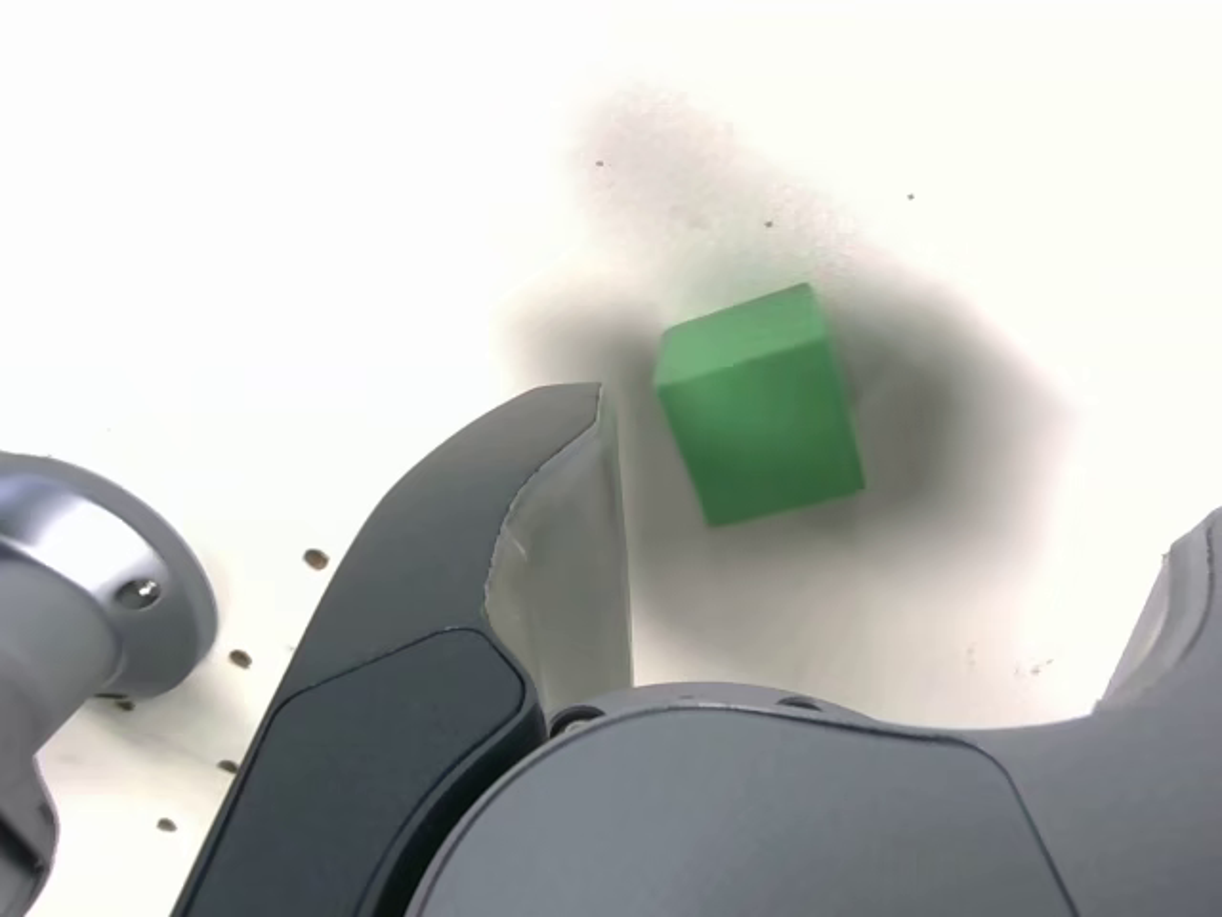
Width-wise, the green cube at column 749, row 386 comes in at 3.8 cm.
